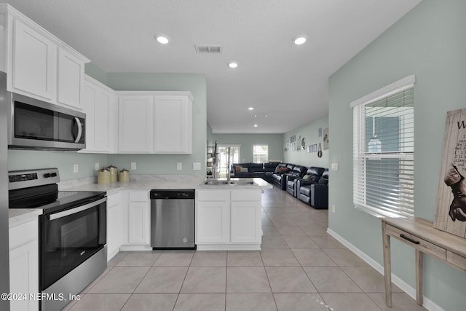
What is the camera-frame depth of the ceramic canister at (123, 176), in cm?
301.4
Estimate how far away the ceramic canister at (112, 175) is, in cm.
298.0
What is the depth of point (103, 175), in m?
2.818
